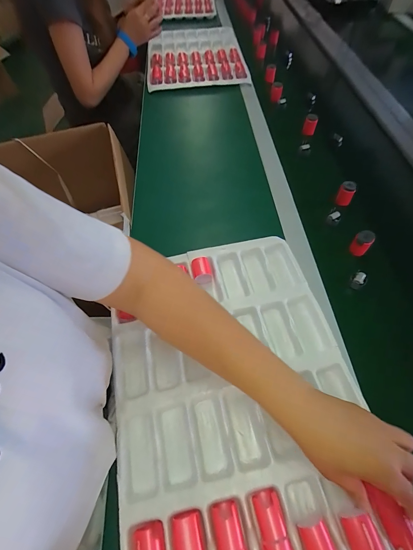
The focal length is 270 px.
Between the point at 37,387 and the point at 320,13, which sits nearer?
the point at 37,387

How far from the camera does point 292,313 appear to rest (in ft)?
1.38

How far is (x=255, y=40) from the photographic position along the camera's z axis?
987 mm

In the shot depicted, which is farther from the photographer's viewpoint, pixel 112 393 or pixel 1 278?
pixel 112 393

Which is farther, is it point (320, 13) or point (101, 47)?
point (320, 13)

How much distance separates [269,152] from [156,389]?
601 mm

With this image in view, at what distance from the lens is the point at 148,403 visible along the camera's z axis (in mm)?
359

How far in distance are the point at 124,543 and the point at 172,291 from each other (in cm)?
27.2

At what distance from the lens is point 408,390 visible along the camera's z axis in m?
0.86

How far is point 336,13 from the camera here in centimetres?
120.4

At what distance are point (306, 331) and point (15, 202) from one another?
1.251 feet

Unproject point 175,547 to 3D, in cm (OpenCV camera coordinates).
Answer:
(-3.2, 28.0, 27.5)

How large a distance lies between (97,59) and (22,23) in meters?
0.19

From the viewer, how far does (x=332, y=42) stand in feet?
3.68

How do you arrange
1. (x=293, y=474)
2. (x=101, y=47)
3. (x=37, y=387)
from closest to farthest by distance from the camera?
(x=37, y=387) → (x=293, y=474) → (x=101, y=47)

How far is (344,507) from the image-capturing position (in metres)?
0.31

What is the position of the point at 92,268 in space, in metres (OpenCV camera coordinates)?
(-0.107, -0.006, 0.256)

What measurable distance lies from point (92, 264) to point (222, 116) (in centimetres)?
68.3

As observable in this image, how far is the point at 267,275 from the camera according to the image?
457 millimetres

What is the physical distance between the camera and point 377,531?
0.27 metres

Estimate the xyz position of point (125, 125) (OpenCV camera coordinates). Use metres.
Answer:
(-0.270, -0.499, 0.912)

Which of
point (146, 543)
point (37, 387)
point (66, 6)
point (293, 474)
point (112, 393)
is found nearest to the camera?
point (37, 387)

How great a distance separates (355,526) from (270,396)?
16.6 cm
